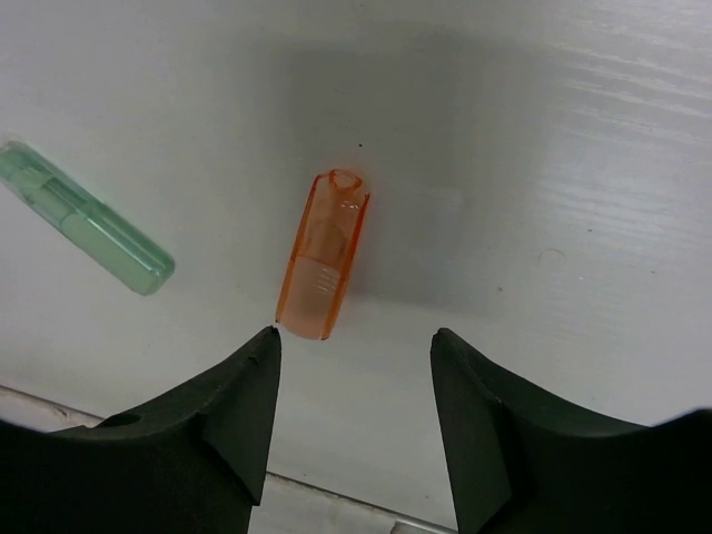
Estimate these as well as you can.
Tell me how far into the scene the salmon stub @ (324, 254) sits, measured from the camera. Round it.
It's about 17 cm away.

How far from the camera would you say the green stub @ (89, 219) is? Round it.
It's roughly 19 cm from the lens.

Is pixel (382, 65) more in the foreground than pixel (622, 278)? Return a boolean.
true

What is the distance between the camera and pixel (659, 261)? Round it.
Roughly 15 cm.

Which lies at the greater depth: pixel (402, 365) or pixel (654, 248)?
Pixel (402, 365) is deeper.

